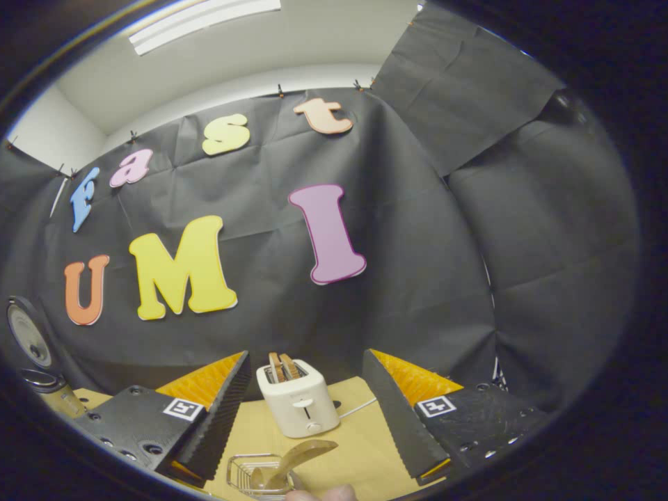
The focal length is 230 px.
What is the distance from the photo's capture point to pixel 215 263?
550mm

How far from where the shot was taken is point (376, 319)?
57.7 centimetres

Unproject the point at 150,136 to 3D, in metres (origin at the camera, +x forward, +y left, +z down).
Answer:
(0.727, 0.867, -0.698)

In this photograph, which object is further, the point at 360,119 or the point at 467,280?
the point at 360,119

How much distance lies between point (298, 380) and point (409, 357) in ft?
1.145

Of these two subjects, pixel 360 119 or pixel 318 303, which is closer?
pixel 318 303

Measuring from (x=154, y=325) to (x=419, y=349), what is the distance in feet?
2.497

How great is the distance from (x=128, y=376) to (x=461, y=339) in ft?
3.348

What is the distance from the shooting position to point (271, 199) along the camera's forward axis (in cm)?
64.5

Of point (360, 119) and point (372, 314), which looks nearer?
point (372, 314)

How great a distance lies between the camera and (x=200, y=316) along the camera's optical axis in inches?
19.74

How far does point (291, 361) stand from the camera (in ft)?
1.280

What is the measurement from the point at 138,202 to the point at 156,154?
0.300m

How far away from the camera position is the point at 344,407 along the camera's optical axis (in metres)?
0.427

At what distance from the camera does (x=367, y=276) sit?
59.4 cm

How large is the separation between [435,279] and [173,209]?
837 mm

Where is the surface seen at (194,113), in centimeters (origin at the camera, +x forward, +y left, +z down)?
(79.2, 64.8, -81.9)

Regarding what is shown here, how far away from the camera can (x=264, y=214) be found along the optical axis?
61.9cm

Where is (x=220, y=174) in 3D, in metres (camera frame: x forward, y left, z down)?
(0.678, 0.372, -0.308)

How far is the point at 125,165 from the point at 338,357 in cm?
126.2

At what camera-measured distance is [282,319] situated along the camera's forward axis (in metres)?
0.533
